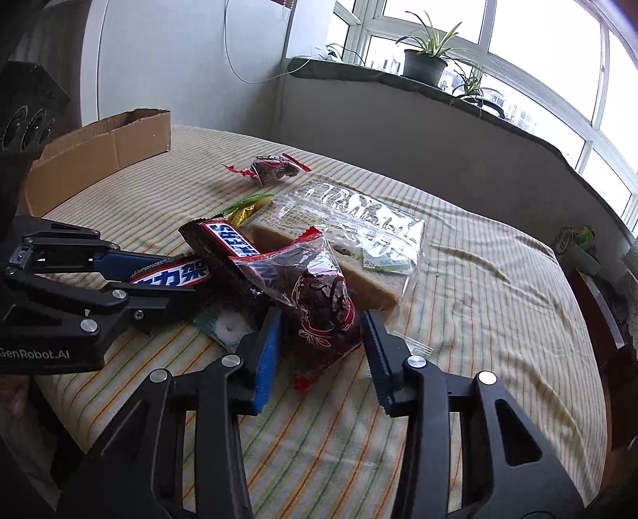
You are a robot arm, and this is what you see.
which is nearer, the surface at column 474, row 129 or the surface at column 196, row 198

The surface at column 196, row 198

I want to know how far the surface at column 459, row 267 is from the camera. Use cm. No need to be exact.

20 centimetres

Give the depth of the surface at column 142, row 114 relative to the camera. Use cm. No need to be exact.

30 centimetres

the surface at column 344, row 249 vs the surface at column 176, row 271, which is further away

The surface at column 344, row 249

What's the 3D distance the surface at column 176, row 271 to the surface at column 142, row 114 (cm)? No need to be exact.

40 centimetres

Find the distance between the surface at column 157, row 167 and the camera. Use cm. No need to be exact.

25 centimetres

